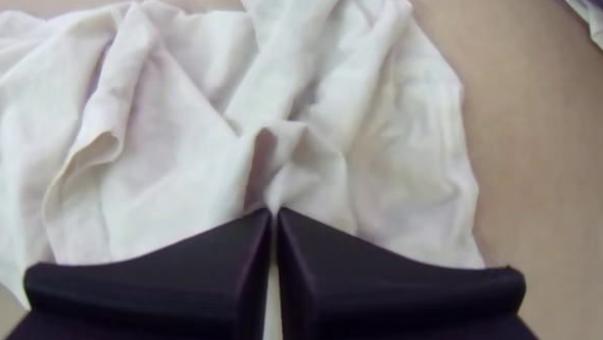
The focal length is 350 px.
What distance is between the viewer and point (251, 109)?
0.519 feet

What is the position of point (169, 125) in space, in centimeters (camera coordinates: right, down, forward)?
(-6.5, -2.1, 16.4)

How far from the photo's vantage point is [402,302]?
0.132ft

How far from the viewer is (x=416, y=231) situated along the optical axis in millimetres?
154

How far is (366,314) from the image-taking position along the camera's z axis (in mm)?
40

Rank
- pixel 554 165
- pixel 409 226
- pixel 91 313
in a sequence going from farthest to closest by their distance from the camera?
pixel 554 165, pixel 409 226, pixel 91 313

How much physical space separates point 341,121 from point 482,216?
9.8cm

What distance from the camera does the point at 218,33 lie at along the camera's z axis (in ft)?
0.585

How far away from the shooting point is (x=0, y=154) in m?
0.167

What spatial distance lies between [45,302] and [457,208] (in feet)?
0.512

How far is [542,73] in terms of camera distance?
0.190 m

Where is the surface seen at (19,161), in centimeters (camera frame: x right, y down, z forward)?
(-16.8, 0.1, 16.3)

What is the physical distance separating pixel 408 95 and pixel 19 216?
0.749 ft

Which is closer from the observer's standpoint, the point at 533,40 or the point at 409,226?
the point at 409,226

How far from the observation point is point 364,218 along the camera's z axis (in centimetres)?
15.8

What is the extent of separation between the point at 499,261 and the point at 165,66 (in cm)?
20.9

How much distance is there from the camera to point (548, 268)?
168 mm

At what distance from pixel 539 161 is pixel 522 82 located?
51 millimetres

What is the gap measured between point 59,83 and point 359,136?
0.173m

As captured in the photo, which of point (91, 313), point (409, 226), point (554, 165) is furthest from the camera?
point (554, 165)

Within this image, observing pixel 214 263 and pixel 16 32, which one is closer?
pixel 214 263

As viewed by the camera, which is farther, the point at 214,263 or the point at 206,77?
the point at 206,77

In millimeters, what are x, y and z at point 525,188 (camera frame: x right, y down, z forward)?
(131, 15, 178)
